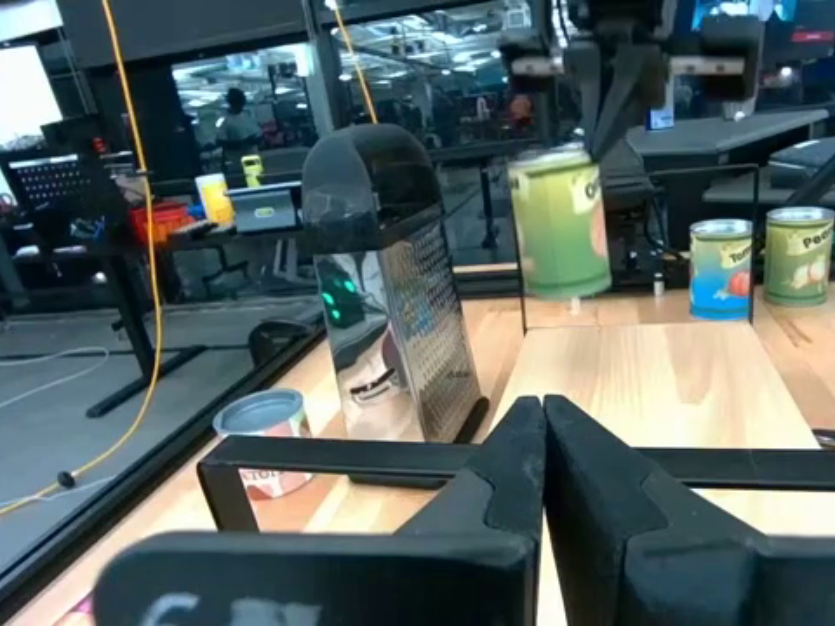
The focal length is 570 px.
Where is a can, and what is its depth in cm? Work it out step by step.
Position in the image: (799, 225)
Edges: (796, 305), (801, 207)
Apparent size = sqrt((801 - 796)^2 + (305 - 207)^2) = 98 px
True size ≈ 11.1 cm
Depth = focal length * true size / apparent size = 570 * 11.1 / 98 = 64.6 cm
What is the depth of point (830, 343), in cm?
53.3
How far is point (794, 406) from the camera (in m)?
0.362
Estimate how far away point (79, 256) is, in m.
2.219
